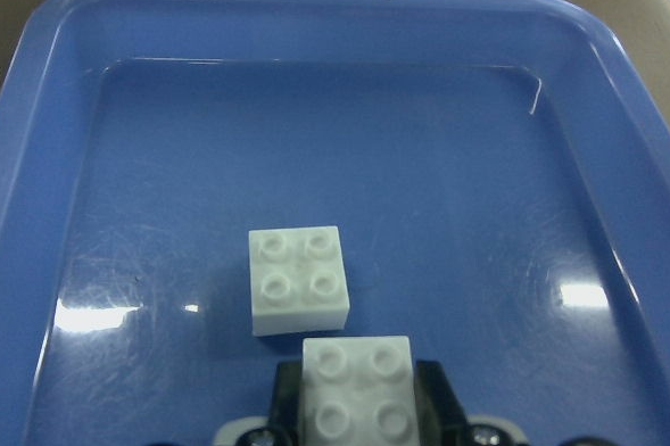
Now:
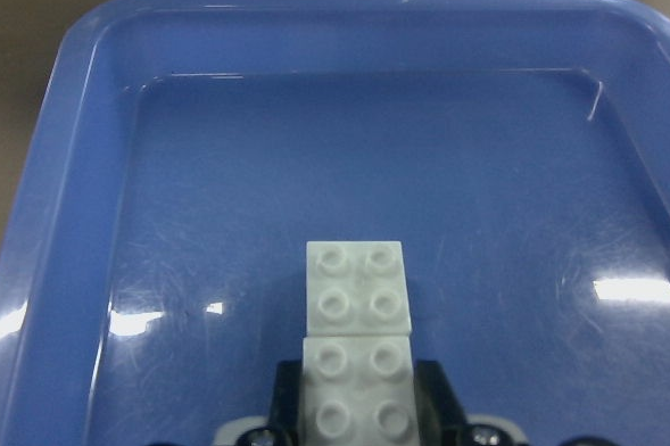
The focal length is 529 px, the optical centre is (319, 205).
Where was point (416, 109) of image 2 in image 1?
[369, 100]
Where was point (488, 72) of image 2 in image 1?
[438, 67]
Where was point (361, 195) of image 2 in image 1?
[311, 178]
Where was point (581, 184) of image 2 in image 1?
[518, 175]
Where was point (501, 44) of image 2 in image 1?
[450, 42]
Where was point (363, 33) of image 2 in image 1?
[320, 26]
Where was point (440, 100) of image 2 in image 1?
[392, 92]
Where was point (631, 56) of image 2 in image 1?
[570, 57]
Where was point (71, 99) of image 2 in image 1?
[32, 78]
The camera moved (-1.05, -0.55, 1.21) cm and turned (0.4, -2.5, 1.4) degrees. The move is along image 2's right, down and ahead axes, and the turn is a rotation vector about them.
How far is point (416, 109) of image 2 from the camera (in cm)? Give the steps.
Same point in image 1: (369, 100)
Lens distortion: small
Corrected for the turn = (369, 100) rotated by (-0.4, 2.5, -1.4) degrees = (390, 102)
Shift in x = 390 - 416 = -26 px
Pixels from centre = 390 - 319 = 71 px
Depth = (focal length * move right - pixels from centre * move ahead) / shift = (529 * (-1.05) - 71 * 1.21) / (-26) = (-555.45 - 85.91) / (-26) = -641.36 / (-26) = 24.7 cm
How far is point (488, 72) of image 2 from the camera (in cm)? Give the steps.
Same point in image 1: (438, 67)
Lens distortion: small
Corrected for the turn = (438, 67) rotated by (-0.4, 2.5, -1.4) degrees = (459, 66)
Shift in x = 459 - 488 = -29 px
Pixels from centre = 459 - 319 = 140 px
Depth = (focal length * move right - pixels from centre * move ahead) / shift = (529 * (-1.05) - 140 * 1.21) / (-29) = (-555.45 - 169.4) / (-29) = -724.85 / (-29) = 25.0 cm
